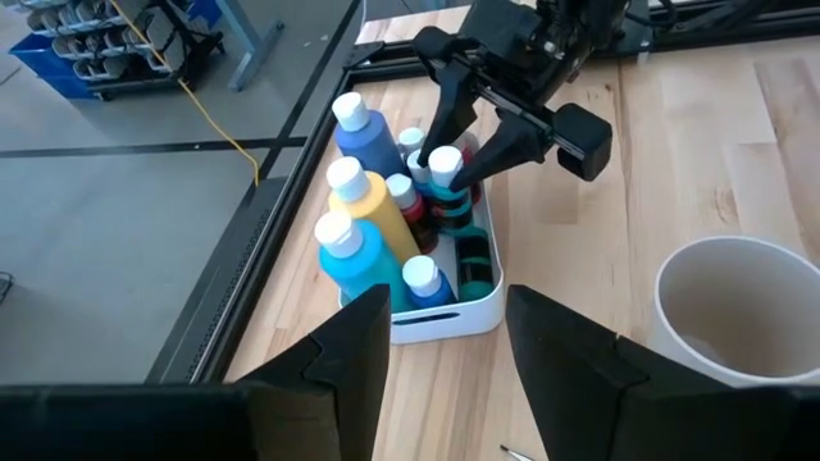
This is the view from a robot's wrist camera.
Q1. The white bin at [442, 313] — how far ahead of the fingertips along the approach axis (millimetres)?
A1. 189

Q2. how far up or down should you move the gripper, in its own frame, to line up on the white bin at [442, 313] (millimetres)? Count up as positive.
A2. -114

